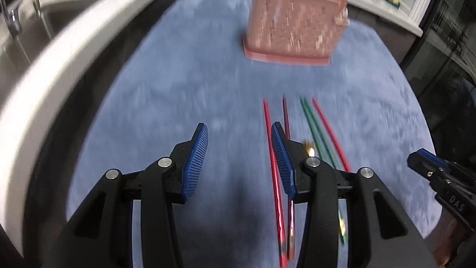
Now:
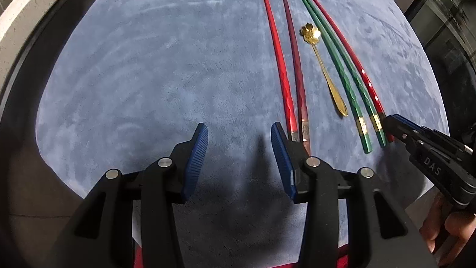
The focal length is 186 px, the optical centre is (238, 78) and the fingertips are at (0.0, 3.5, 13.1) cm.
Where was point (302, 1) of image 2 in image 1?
[302, 106]
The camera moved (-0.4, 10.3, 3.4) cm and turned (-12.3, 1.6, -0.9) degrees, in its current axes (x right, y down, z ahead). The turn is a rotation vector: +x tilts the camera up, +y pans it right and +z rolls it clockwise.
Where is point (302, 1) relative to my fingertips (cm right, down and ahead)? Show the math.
Match in image 1: (302, 106)
Lens distortion: too large to triangulate
Estimated depth ≈ 25.3 cm
Right of the camera ≈ 9.7 cm
Down from the camera ≈ -11.7 cm
From the fingertips = (right, down, depth) - fingertips = (9.7, -11.7, 25.3) - (0.0, 3.5, 13.1) = (9.7, -15.2, 12.2) cm
Between the fingers? no
